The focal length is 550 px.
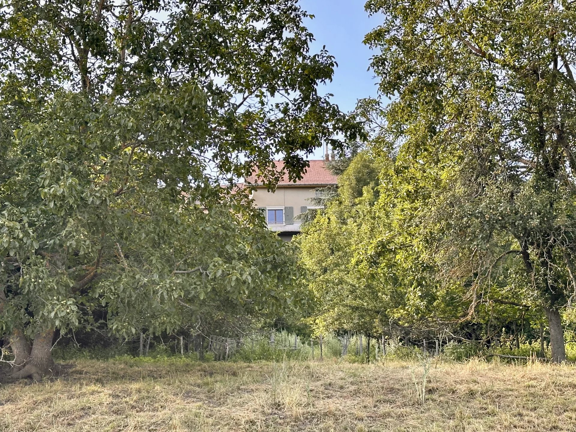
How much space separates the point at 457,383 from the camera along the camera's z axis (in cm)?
845

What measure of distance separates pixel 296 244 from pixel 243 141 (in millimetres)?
2128

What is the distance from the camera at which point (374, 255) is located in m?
13.5

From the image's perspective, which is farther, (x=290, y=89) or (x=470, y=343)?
(x=470, y=343)

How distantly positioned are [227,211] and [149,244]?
4.61 ft

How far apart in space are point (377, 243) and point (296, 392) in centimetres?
637

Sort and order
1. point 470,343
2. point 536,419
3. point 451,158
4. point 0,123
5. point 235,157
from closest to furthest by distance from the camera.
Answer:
point 536,419
point 0,123
point 235,157
point 451,158
point 470,343

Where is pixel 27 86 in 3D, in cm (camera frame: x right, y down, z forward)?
(-460, -228, 973)

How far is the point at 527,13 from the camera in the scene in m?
9.88

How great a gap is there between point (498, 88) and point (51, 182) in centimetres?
875

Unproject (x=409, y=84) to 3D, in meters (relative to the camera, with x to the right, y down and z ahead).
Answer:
(2.59, -2.80, 11.72)

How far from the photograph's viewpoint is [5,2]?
878cm

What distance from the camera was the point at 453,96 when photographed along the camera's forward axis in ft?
38.0

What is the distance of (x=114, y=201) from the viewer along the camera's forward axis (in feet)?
27.8

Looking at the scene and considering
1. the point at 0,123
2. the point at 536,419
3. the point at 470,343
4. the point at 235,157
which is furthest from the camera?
the point at 470,343

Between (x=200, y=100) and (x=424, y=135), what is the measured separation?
571 cm

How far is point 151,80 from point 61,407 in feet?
16.4

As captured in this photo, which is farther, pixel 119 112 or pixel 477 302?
pixel 477 302

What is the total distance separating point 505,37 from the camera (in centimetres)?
1054

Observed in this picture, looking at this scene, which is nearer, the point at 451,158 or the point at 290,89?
the point at 290,89

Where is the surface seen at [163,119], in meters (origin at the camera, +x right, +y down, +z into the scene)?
(-1.73, -1.35, 7.67)

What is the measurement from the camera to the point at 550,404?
24.0ft

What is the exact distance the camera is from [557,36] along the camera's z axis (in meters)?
10.0
